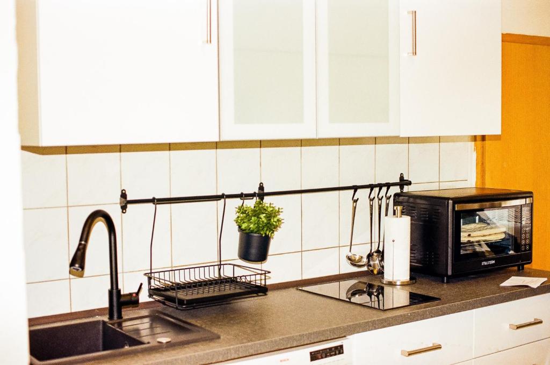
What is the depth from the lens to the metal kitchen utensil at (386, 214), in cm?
294.5
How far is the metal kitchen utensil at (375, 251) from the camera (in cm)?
288.5
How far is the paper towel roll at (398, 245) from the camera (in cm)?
264.5
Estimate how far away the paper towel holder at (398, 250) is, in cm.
266.8
